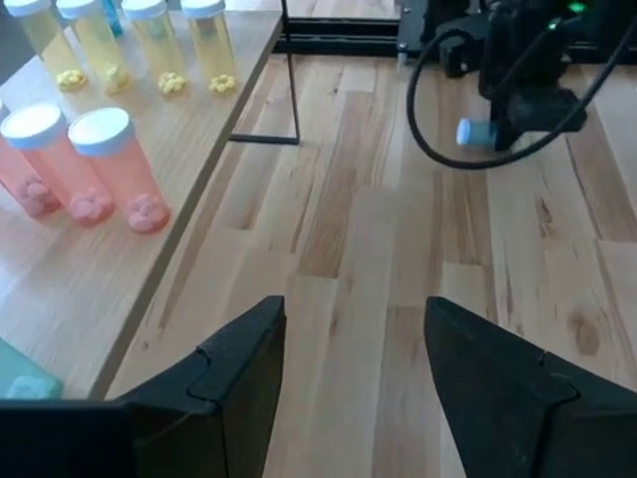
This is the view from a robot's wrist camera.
<question>What would you say the width of the white cap at pixel (101,132) is? No need to be exact.</question>
<answer>Approximately 26mm.</answer>
<question>distance camera the white cap at pixel (101,132)
No need to be exact.</question>
<answer>Looks like 183mm.</answer>
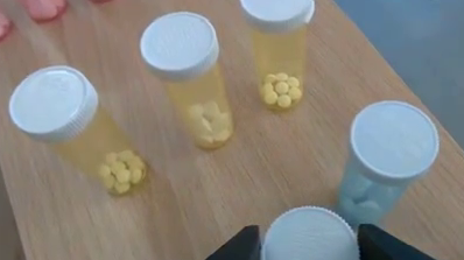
<question>distance camera the white cap at pixel (55,95)
No need to be exact.</question>
<answer>Looks like 122mm.</answer>
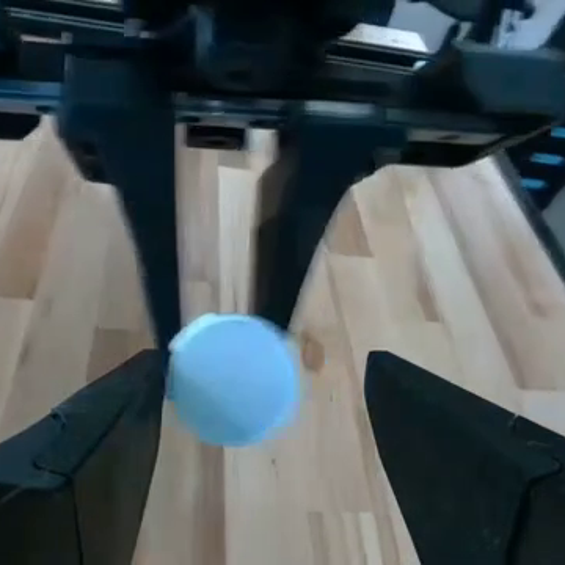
<question>distance camera the white cap
No need to be exact.</question>
<answer>Looks like 101mm.</answer>
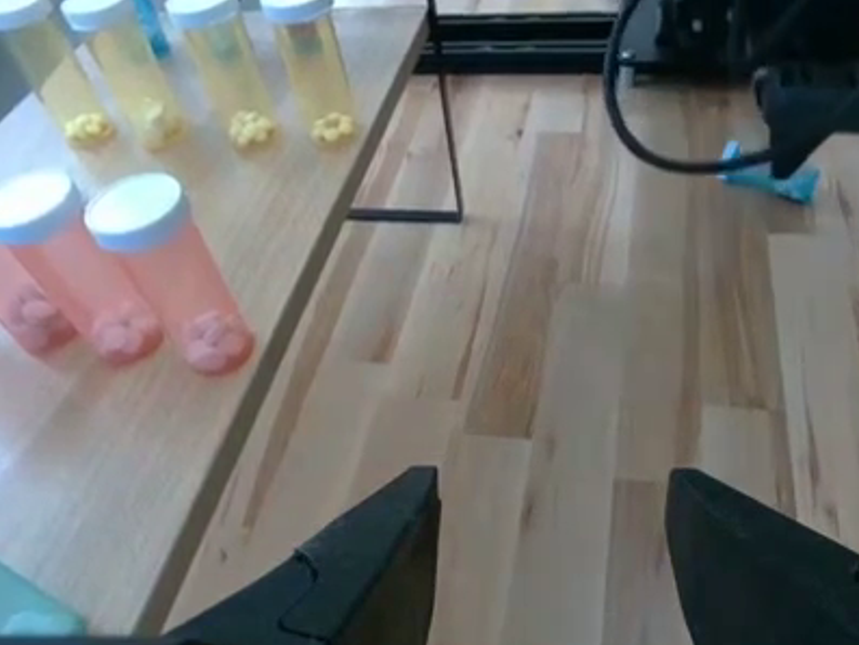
<question>distance camera the yellow bottle at pixel (120,35)
No need to be exact.</question>
<answer>Looks like 281mm.</answer>
